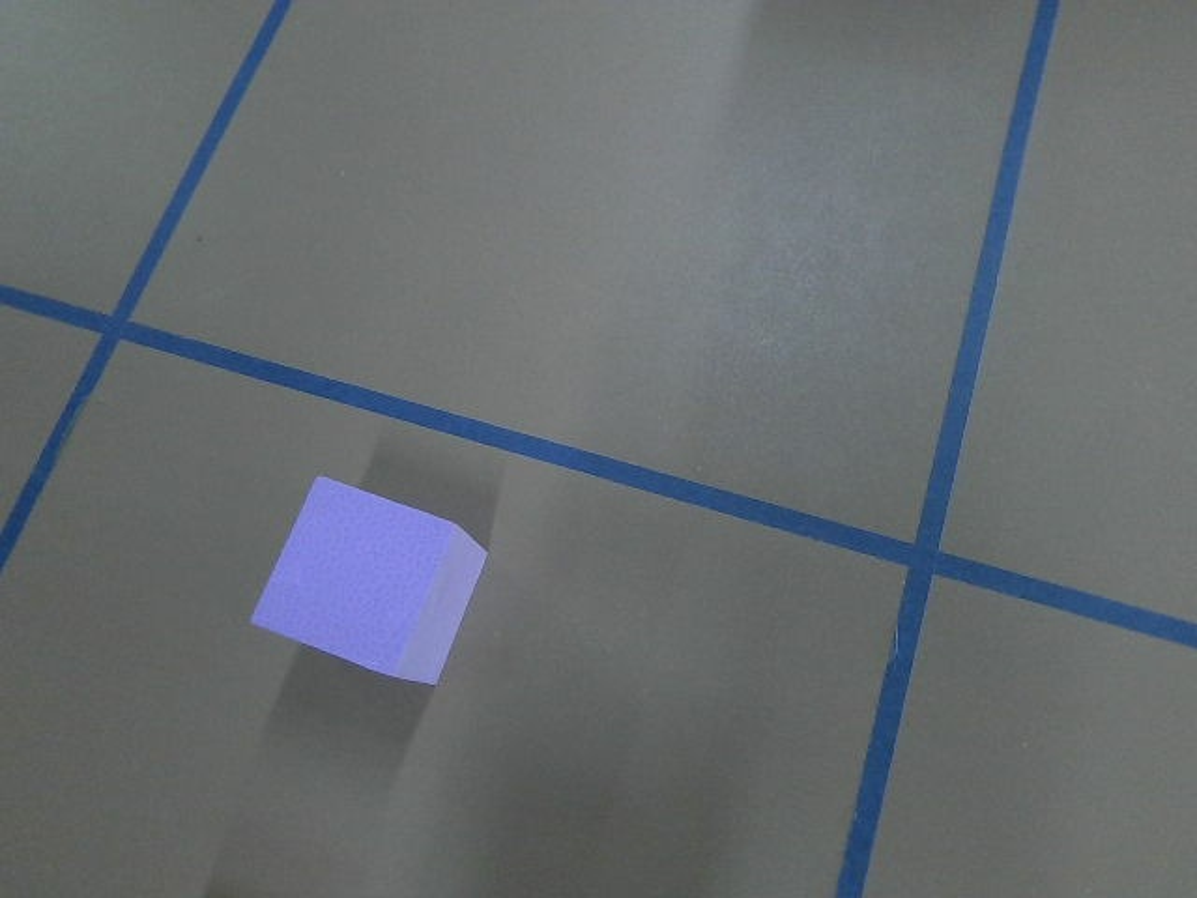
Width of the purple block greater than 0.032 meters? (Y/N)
Y

